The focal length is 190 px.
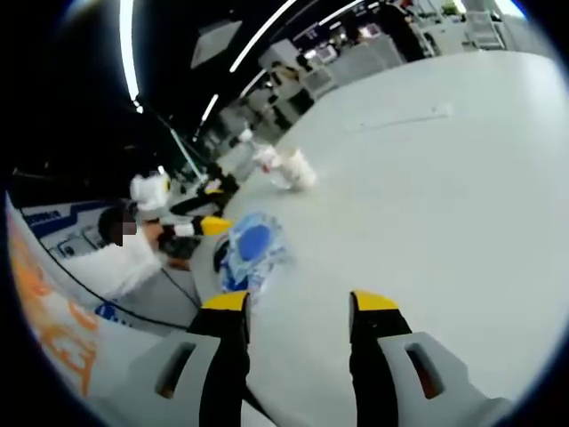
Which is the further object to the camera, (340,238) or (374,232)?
(340,238)

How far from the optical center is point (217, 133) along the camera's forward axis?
12.510 feet

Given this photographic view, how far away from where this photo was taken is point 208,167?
0.795 meters

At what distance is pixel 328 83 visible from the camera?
7.504ft

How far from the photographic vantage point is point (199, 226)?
0.944 feet

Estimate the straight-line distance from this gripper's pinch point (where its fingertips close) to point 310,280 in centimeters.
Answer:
12.5

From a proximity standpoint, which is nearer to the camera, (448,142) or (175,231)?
(448,142)

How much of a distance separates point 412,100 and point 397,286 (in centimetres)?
45.3

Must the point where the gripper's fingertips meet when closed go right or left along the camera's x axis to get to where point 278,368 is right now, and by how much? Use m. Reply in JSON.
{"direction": "left", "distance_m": 0.031}

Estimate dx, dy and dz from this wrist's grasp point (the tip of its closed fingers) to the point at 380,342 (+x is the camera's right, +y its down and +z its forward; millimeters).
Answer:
(19, -9, -80)

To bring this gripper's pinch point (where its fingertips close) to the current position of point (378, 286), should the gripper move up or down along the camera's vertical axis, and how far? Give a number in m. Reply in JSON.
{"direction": "down", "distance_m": 0.031}

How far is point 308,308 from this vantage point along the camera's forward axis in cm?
21.5

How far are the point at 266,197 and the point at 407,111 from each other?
17.24 inches

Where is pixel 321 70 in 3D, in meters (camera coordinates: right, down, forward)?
(0.390, -1.984, 2.180)

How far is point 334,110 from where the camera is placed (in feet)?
2.171

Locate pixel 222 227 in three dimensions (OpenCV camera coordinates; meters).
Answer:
(-0.116, 0.032, 0.288)

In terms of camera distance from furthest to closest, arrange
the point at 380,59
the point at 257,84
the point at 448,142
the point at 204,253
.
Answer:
1. the point at 257,84
2. the point at 380,59
3. the point at 204,253
4. the point at 448,142

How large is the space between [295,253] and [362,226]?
11.7 cm

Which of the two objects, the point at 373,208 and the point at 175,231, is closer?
the point at 373,208

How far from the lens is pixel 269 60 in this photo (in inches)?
115.80

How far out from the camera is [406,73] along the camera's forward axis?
1.613 feet

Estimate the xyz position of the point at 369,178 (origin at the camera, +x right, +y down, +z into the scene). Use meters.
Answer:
(0.127, -0.050, 0.300)

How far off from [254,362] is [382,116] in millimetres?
567

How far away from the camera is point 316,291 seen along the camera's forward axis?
0.227 m

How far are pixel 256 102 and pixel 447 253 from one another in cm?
433.0

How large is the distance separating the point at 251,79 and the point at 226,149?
5.544 ft

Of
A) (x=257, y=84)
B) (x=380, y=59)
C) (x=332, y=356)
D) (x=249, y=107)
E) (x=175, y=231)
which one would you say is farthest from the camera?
(x=249, y=107)
